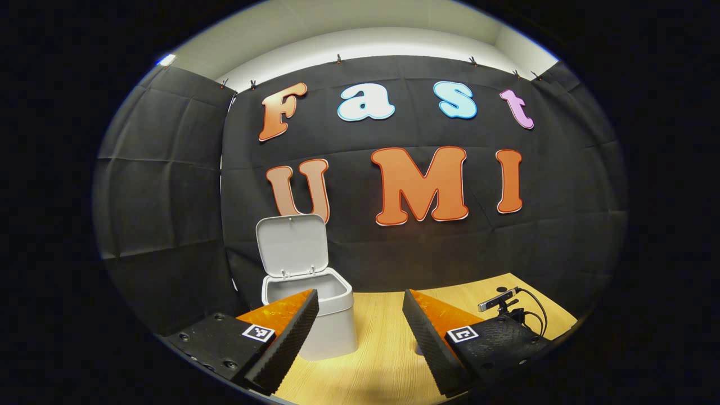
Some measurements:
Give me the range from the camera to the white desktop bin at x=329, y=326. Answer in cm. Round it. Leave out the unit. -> 35
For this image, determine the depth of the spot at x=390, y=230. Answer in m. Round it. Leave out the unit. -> 0.71
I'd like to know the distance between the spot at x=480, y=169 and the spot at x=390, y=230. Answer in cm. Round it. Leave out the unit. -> 45
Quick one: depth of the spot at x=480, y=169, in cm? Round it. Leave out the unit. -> 56
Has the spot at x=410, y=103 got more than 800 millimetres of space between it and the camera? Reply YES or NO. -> NO
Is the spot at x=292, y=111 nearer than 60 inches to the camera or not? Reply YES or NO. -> YES
